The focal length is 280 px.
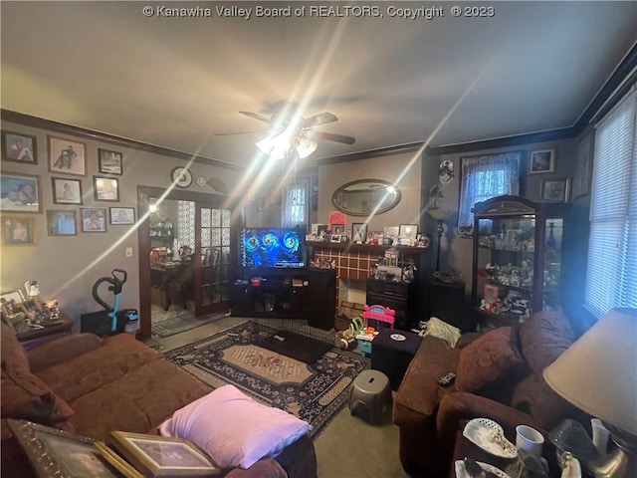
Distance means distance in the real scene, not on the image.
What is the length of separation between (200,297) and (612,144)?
4.85 m

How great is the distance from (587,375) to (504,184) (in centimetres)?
286

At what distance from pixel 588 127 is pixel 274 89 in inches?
109

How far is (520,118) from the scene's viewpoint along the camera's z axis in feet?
8.07

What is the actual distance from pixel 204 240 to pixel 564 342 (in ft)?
14.0

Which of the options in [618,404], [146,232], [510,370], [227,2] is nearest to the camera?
[618,404]

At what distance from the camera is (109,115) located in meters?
2.51

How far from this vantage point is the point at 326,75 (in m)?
1.78

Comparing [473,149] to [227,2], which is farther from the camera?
[473,149]

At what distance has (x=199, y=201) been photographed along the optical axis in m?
4.09

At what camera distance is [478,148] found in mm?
3203

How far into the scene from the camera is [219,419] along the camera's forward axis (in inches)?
46.2

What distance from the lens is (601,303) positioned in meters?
2.03

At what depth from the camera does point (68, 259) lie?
2.89 m

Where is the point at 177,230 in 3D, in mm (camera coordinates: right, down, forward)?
(-3088, -185, 6031)

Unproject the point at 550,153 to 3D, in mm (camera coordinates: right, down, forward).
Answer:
(2427, -889, 2873)

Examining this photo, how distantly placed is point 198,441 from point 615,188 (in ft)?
9.51

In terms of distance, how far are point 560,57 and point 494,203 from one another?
1.44m

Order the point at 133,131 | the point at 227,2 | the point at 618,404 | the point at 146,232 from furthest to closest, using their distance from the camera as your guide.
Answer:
the point at 146,232, the point at 133,131, the point at 227,2, the point at 618,404

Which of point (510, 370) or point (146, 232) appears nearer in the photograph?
point (510, 370)

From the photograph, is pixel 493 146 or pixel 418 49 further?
pixel 493 146

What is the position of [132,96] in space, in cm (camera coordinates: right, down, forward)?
(-144, -110, 213)

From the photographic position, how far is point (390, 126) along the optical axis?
2.78 m
